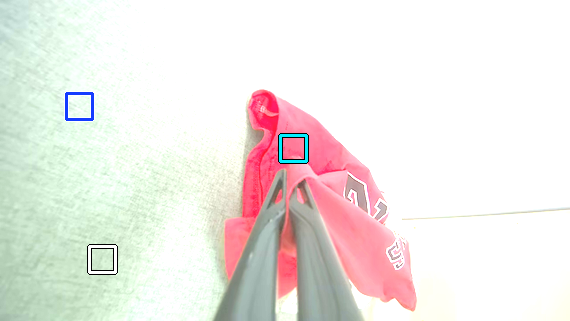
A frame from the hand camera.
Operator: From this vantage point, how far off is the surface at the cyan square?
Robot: about 22.7cm
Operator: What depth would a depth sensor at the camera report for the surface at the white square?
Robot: about 11.5cm
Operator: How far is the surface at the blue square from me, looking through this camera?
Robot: about 11.6cm
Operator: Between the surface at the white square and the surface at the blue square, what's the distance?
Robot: about 8.7cm
